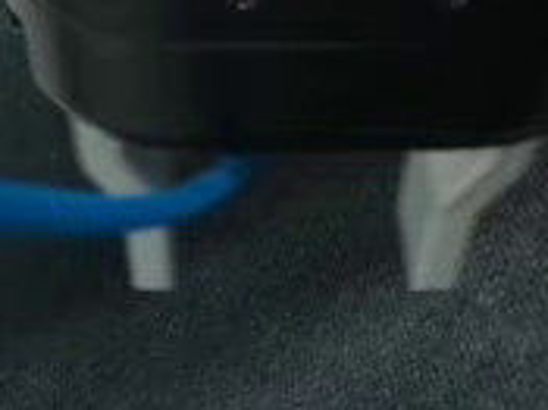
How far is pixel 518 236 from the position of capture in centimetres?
45.9

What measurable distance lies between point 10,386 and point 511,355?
31.2 centimetres

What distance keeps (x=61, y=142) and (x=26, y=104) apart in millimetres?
40

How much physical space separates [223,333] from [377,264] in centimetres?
9.8

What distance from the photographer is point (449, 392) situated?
0.417m

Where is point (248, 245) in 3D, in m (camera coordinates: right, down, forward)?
(-0.015, 0.025, 0.575)

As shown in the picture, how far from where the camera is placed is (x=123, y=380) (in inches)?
21.88

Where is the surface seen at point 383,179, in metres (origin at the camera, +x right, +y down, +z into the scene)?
(0.064, -0.015, 0.557)

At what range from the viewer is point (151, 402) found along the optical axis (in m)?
0.535

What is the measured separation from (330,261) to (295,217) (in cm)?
4.9

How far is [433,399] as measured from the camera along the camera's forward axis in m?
0.417

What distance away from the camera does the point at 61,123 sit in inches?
25.84

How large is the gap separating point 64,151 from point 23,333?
13.2 centimetres

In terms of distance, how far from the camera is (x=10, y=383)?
576mm

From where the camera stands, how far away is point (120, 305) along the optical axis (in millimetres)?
590

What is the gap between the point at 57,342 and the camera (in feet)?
1.928

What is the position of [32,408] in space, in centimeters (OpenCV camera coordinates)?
(-14.4, 12.2, 56.2)
